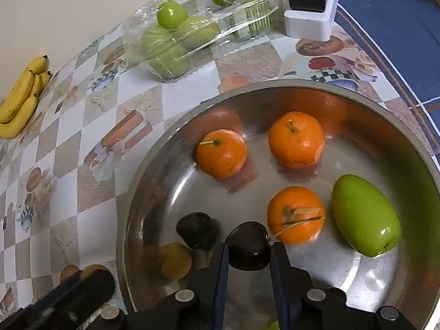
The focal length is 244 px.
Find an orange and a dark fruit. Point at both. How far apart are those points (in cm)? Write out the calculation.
Orange: pixel (295, 215), depth ≈ 13.9 cm
Dark fruit: pixel (248, 249), depth ≈ 12.4 cm
Offset in the image plane ≈ 3.2 cm
Depth offset = 13.9 - 12.4 = 1.5 cm
Distance = sqrt(offset in the image plane^2 + depth offset^2) = sqrt(3.2^2 + 1.5^2) = 3.5 cm
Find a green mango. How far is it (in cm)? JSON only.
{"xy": [366, 215], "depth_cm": 12.7}
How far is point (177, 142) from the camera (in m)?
0.184
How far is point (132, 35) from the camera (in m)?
0.239
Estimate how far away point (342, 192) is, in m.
0.140
